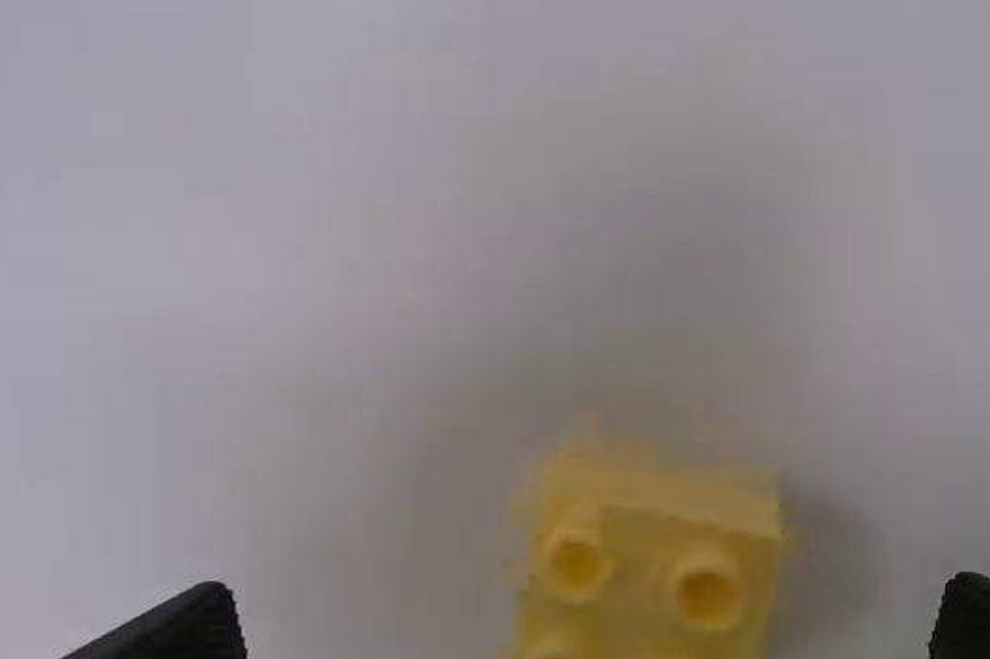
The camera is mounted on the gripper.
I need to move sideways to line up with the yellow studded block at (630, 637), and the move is 0.5 cm right.
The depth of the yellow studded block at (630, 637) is 9.5 cm.
